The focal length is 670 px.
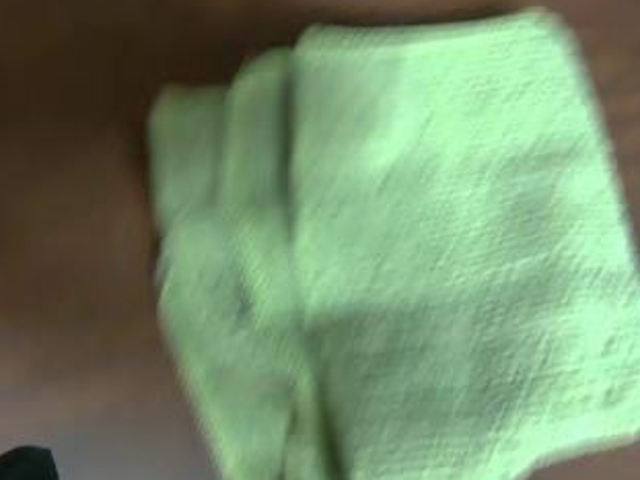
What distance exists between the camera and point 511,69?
24.1cm

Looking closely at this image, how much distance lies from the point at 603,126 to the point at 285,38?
5.51 inches

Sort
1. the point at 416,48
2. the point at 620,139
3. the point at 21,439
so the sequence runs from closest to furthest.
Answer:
1. the point at 21,439
2. the point at 416,48
3. the point at 620,139

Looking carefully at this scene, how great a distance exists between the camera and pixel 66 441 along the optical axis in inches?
8.15

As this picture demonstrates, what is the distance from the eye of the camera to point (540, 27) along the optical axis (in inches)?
9.84

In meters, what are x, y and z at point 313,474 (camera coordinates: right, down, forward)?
(-0.002, 0.072, 0.205)

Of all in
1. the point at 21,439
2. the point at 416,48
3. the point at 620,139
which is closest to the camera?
the point at 21,439

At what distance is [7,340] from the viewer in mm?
206

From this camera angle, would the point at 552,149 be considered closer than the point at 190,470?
No

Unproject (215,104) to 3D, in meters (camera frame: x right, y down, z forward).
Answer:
(-0.035, -0.045, 0.227)

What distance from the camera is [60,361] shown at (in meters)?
0.209

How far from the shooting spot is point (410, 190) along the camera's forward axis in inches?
8.80

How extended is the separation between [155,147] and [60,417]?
8.9cm

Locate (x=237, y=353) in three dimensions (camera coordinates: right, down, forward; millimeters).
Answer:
(-25, 35, 211)

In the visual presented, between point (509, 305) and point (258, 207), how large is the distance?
8.9cm

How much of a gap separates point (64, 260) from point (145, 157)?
0.042 metres

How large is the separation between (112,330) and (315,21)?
5.12 inches

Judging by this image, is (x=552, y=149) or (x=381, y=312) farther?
(x=552, y=149)

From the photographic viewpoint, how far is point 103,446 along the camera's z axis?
0.688 feet

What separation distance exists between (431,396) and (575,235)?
0.257 feet

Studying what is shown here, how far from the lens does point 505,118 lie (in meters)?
0.235

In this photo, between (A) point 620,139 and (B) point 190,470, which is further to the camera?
(A) point 620,139

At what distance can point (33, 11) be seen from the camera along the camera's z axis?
22.0 cm
